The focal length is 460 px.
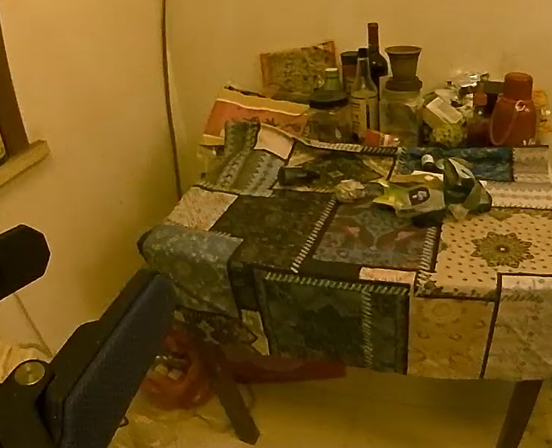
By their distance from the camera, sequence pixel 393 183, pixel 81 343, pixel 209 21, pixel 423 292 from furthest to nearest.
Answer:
pixel 209 21 → pixel 393 183 → pixel 423 292 → pixel 81 343

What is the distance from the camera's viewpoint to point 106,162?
132.0cm

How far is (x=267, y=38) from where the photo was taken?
133.0 cm

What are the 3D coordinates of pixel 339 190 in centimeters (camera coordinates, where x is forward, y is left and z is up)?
(90.4, -12.7, 6.6)

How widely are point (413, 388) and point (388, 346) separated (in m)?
0.649

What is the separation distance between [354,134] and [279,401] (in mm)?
818

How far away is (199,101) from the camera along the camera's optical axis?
1544 mm

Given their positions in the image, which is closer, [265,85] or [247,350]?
[247,350]

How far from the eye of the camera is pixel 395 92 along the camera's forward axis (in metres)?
0.974

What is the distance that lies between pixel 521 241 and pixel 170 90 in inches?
50.31

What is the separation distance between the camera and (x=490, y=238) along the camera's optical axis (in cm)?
70.1

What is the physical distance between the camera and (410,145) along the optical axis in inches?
39.96

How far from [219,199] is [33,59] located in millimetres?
618

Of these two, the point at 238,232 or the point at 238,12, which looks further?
the point at 238,12

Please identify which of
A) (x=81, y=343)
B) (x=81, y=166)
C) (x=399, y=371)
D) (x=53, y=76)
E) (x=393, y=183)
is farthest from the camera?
(x=81, y=166)

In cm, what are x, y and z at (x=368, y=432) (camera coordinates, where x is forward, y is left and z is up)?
(118.2, -23.3, -59.5)

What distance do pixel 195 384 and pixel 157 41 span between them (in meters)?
1.096

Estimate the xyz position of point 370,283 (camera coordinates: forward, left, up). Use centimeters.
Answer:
(67.5, -13.9, -9.1)

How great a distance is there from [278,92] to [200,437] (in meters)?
1.038

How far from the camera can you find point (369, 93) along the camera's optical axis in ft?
3.495

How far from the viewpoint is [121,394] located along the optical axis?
9.8 centimetres

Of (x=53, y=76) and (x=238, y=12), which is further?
(x=238, y=12)

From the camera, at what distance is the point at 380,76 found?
1.085 m
